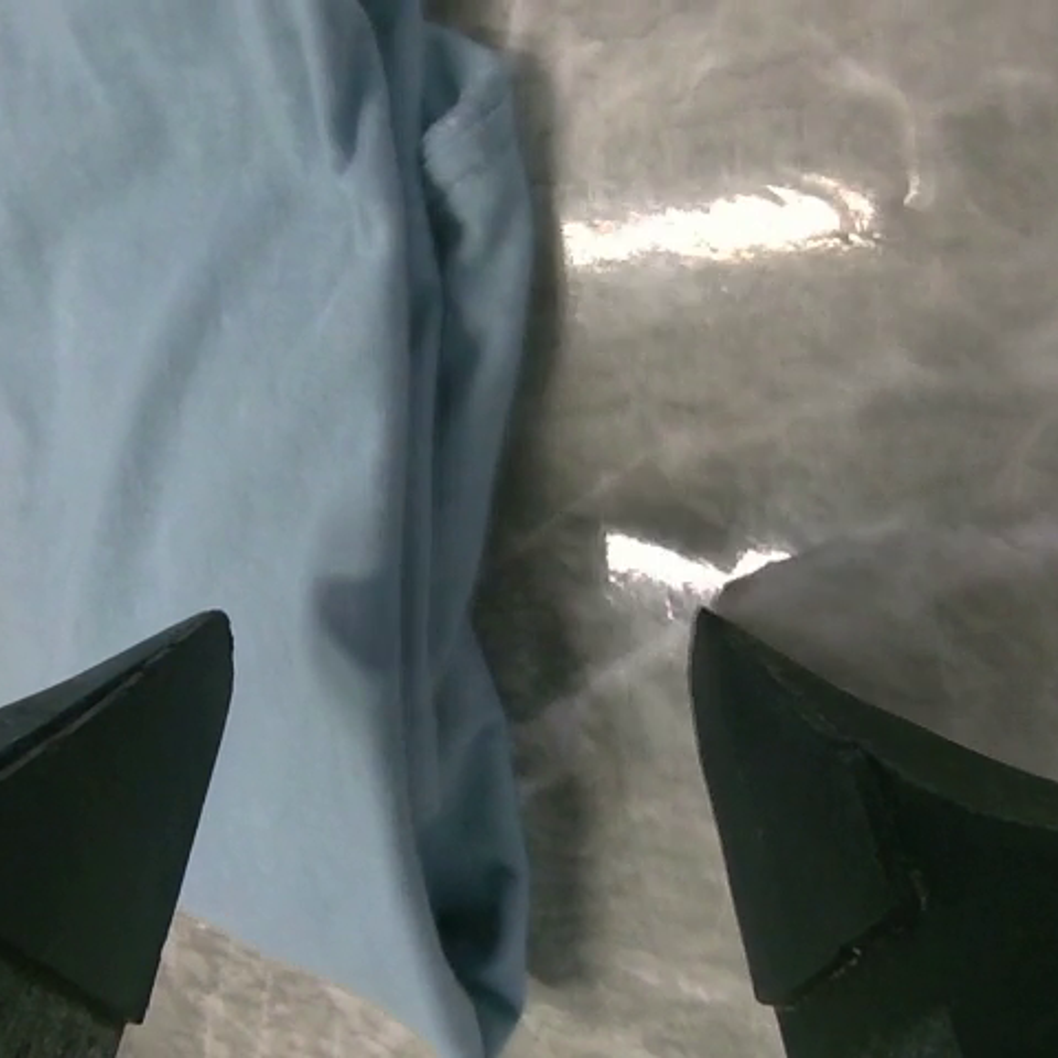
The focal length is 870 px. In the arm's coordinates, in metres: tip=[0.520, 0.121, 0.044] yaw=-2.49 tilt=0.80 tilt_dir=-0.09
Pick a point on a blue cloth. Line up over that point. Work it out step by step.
Blue cloth: at (179, 263)
Spot straight below the gripper: (542, 583)
Gap right in the image ≈ -0.078 m
Gap up in the image ≈ 0.058 m
Image right, in the arm's axes = (cos(yaw), sin(yaw)) = (cos(-2.49), sin(-2.49)) = (-0.795, -0.606)
Image up, in the arm's axes = (-sin(yaw), cos(yaw)) = (0.606, -0.795)
Move = gap right × image right + gap up × image up = -0.078 × (-0.795, -0.606) + 0.058 × (0.606, -0.795) = (0.097, 0.001) m
Goal = tip + move = (0.520, 0.121) + (0.097, 0.001) = (0.617, 0.122) m
Distance to move = √(0.097² + 0.001²) = 0.097 m
Lined up to begin with (within 0.02 m)? 0.097 ≥ 0.02, so no
